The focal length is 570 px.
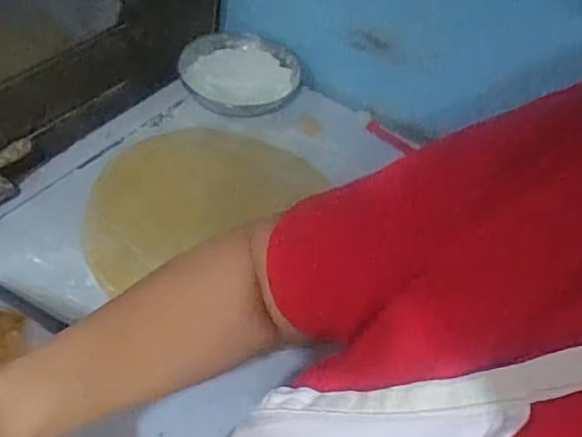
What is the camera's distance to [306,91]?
50.72 inches

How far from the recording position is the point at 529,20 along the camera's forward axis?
999 millimetres

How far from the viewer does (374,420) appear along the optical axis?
0.781 feet

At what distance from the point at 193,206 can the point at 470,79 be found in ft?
1.786

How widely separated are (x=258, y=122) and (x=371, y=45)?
0.378 metres

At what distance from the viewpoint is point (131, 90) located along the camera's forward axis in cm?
122.7

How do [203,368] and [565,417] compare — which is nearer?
[565,417]

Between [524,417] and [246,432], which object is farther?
[246,432]

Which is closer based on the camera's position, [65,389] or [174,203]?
[65,389]

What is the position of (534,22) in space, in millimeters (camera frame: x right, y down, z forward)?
(384, -313, 1010)

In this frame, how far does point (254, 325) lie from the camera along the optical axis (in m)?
0.414

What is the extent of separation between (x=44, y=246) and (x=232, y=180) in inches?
14.25

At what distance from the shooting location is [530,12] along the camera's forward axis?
98.4 cm

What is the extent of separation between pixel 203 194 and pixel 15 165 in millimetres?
329

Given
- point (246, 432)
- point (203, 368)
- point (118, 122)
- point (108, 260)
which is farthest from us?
point (118, 122)

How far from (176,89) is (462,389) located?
1143 mm

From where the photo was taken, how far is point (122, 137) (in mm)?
1100

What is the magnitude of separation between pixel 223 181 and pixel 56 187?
0.304 metres

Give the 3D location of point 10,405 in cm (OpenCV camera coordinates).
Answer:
(-16.4, 10.9, 31.2)

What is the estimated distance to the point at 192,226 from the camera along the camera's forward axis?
98.5 centimetres

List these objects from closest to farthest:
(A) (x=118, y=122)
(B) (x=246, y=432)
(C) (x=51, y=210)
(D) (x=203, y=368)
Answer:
(B) (x=246, y=432)
(D) (x=203, y=368)
(C) (x=51, y=210)
(A) (x=118, y=122)

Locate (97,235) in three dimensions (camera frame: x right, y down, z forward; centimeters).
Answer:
(-30.8, 2.5, 87.7)

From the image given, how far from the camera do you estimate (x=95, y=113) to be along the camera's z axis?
3.572 feet
